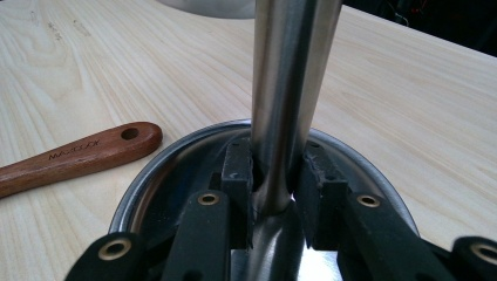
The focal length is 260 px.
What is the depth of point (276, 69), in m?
0.061
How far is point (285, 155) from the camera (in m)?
0.078
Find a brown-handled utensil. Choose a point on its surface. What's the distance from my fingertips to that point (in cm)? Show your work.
Where the fingertips would meet: at (268, 155), depth ≈ 11.2 cm
Brown-handled utensil: at (117, 145), depth ≈ 14.3 cm
Ahead = object depth − fingertip depth = 14.3 − 11.2 = 3.1 cm
Right of the fingertips ≈ -8.2 cm
Down from the fingertips ≈ -0.4 cm
Straight-line distance = √(ahead² + right² + down²) = √(3.1² + (-8.2)² + (-0.4)²) = 8.8 cm
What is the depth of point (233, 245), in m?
0.075
